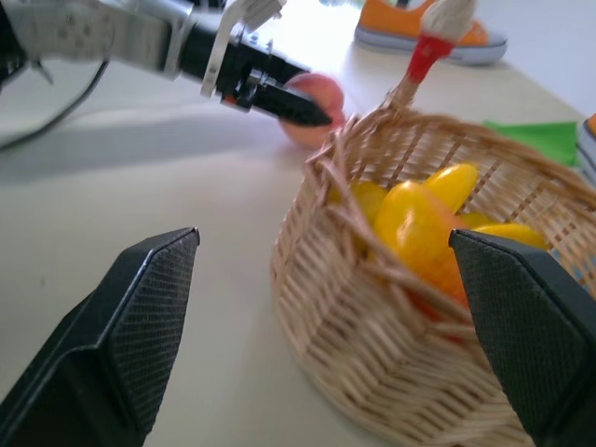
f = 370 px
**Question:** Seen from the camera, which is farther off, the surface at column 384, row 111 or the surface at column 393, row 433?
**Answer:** surface at column 384, row 111

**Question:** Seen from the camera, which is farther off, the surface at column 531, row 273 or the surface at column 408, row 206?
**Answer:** surface at column 408, row 206

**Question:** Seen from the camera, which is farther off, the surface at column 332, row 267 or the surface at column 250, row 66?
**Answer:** surface at column 250, row 66

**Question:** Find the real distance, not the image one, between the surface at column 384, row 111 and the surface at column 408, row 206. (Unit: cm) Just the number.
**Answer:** 10.0

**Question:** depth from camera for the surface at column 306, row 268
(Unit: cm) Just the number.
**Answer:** 18.6

